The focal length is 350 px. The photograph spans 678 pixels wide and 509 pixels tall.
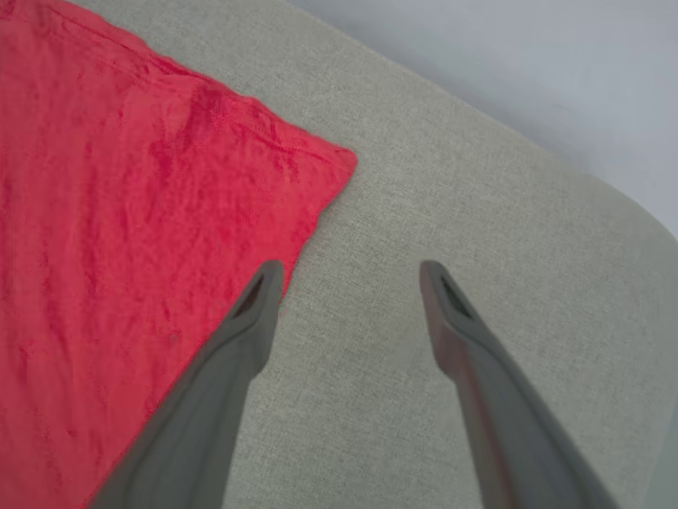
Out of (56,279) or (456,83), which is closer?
(56,279)

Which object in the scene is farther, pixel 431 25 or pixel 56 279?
pixel 431 25

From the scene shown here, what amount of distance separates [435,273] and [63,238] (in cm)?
24.2

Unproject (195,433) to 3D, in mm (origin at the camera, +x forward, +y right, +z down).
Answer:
(61, -25, 31)

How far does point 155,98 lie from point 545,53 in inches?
15.68

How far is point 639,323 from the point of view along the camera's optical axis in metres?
0.300

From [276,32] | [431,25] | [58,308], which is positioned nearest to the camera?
[58,308]

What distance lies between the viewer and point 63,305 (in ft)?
0.719

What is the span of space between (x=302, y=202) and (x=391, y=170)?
0.243 ft

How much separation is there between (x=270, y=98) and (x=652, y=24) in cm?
35.2

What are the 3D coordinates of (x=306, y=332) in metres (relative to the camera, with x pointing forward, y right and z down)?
(0.242, -0.023, 0.054)

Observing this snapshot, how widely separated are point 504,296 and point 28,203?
1.126 ft

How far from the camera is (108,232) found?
0.225m

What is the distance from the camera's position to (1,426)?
8.33 inches

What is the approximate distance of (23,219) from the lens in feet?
0.721

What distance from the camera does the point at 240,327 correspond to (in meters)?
0.082

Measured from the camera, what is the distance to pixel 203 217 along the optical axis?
0.774ft

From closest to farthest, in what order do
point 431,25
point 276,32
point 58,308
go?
point 58,308 → point 276,32 → point 431,25

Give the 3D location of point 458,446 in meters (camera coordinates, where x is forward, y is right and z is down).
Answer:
(0.256, 0.088, 0.143)

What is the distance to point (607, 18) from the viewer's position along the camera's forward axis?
0.308 metres

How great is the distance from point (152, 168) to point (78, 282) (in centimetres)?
8.8

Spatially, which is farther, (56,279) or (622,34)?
(622,34)

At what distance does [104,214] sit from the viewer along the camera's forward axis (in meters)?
0.226
